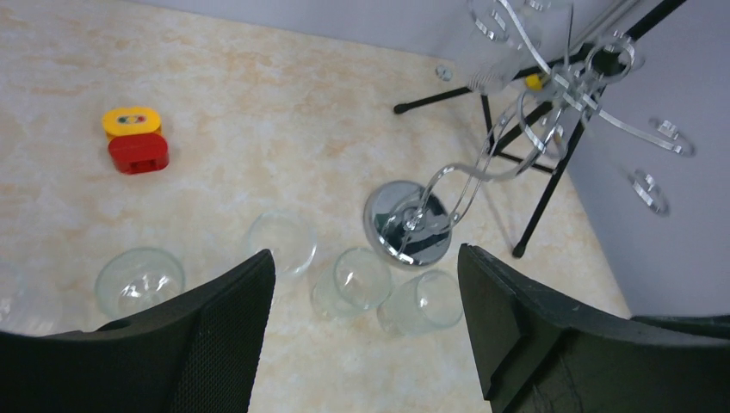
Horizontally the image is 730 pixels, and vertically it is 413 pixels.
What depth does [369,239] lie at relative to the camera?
1.806 feet

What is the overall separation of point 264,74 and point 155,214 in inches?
11.44

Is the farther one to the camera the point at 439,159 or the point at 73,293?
the point at 439,159

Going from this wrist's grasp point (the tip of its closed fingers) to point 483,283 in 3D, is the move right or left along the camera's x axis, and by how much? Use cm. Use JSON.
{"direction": "right", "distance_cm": 3.5}

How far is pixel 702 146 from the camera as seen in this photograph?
655mm

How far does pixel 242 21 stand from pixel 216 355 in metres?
0.681

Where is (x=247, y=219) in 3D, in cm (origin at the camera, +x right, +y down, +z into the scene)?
(-16.4, 1.8, 49.4)

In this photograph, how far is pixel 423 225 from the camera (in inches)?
22.67

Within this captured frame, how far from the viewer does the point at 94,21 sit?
1.738 ft

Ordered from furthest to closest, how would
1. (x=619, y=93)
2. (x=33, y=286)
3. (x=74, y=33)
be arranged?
(x=619, y=93) → (x=74, y=33) → (x=33, y=286)

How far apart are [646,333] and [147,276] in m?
0.371

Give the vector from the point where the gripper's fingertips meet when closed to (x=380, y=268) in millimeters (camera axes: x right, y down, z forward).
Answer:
(11, 50, 268)

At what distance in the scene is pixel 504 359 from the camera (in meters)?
0.098

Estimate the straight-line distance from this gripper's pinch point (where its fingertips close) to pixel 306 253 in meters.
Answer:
0.181

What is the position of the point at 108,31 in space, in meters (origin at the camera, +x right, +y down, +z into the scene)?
(-0.381, -0.254, 0.532)

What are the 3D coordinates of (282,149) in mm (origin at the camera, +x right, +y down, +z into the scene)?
(-133, -87, 562)

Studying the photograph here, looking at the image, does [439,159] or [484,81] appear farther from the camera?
[439,159]

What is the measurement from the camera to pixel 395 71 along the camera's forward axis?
29.07 inches

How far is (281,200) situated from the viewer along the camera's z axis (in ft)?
1.721

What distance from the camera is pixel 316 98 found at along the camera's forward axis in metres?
0.630

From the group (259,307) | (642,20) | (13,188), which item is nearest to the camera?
(259,307)

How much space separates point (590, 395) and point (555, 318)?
0.016 meters

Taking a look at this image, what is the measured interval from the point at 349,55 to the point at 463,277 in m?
0.655

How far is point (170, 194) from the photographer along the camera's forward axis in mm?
469

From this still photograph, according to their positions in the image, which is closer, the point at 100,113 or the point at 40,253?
the point at 40,253

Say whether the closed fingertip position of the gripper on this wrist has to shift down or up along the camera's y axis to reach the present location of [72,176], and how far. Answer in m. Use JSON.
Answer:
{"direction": "up", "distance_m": 0.054}

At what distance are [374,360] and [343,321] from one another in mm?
64
